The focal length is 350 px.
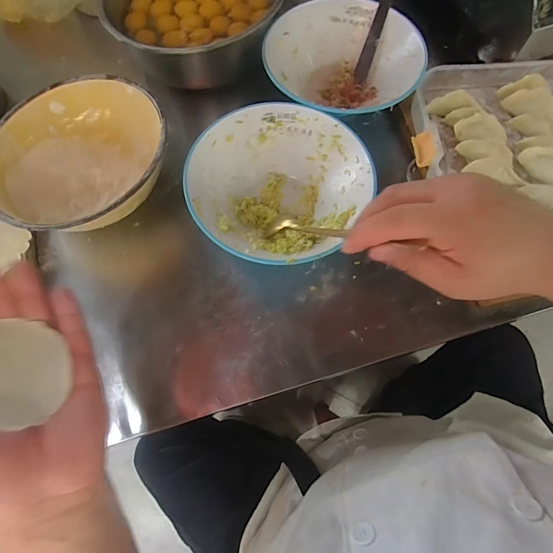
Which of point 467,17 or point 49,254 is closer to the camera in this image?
point 49,254

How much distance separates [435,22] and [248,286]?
0.520m

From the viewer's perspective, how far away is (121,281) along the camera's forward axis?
1.292 feet

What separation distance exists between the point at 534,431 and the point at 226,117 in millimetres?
604

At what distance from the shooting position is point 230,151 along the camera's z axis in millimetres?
399

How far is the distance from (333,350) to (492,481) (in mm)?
173

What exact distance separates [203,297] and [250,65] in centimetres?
34.9

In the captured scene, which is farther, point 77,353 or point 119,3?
point 119,3

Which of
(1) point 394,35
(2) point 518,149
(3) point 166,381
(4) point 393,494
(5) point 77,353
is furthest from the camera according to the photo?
(1) point 394,35

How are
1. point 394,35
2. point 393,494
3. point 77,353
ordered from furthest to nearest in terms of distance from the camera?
point 394,35 → point 393,494 → point 77,353

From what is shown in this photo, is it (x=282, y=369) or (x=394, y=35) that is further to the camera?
(x=394, y=35)

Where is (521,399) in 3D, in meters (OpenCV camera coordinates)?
(0.441, 0.222, 0.617)

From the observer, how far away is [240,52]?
0.482 metres

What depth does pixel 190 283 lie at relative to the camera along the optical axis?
1.291ft

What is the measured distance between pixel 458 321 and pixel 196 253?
30.1cm

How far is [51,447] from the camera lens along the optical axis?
8.39 inches

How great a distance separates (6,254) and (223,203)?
0.248m

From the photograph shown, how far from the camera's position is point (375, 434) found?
0.435 meters

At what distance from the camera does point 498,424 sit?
0.493 meters

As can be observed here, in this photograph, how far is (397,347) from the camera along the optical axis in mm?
367

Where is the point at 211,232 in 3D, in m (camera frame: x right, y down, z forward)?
(-0.063, -0.043, 0.337)

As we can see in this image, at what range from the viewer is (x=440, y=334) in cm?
36.7

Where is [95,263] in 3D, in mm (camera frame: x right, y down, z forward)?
(-212, -15, 405)
